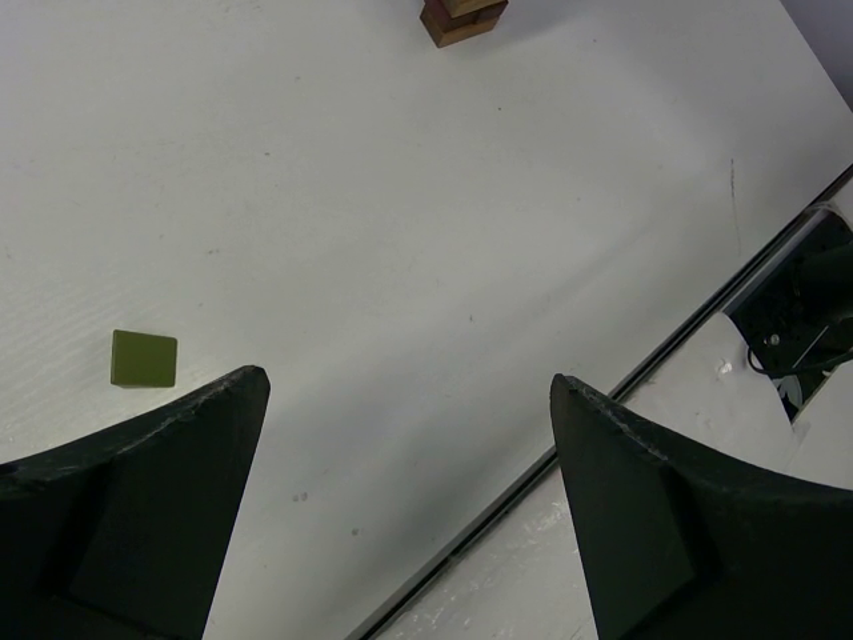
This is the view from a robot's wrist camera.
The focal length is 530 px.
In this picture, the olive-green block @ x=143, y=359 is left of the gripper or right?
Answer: Pretty sure it's left.
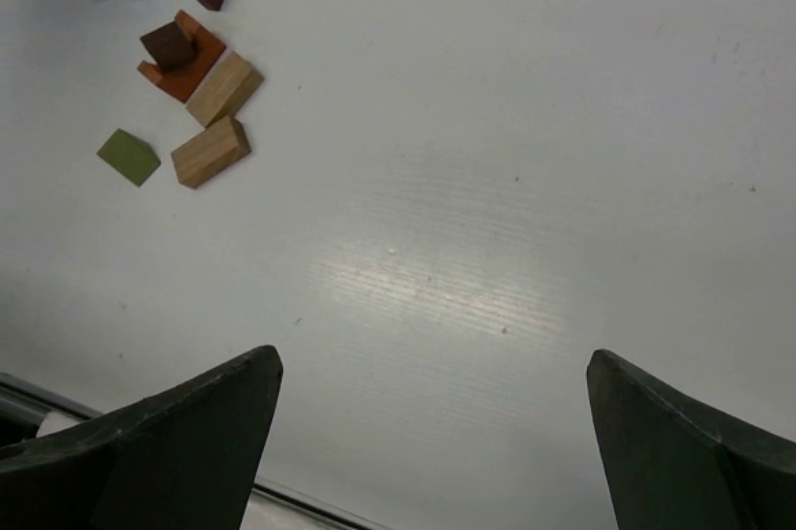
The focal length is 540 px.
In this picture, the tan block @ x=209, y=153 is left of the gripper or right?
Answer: Pretty sure it's left.
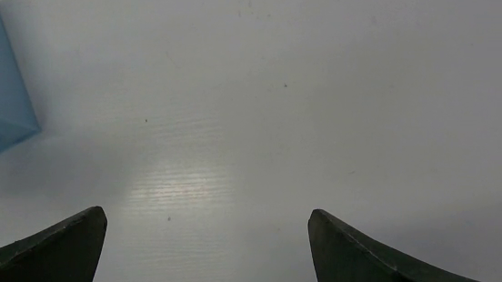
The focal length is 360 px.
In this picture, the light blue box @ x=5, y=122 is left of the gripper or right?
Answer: Pretty sure it's left.
